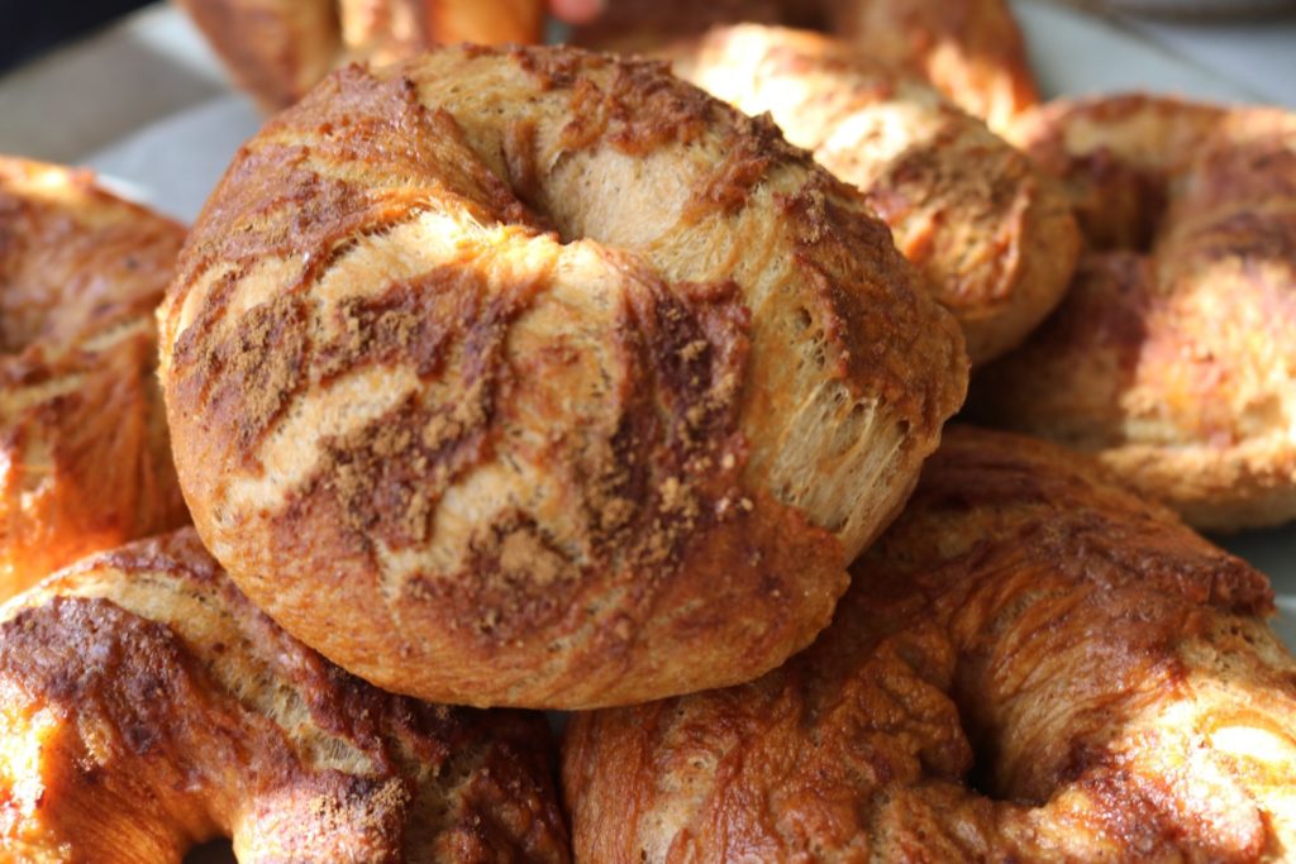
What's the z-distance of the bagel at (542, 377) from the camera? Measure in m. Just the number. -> 0.236
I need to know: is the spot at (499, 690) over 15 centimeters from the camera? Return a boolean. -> true
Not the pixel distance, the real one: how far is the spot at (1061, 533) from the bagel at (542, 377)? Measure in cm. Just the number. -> 9.1
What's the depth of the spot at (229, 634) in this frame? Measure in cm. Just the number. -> 27.4
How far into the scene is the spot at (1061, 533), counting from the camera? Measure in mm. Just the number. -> 284
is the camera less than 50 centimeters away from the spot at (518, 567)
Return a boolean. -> true
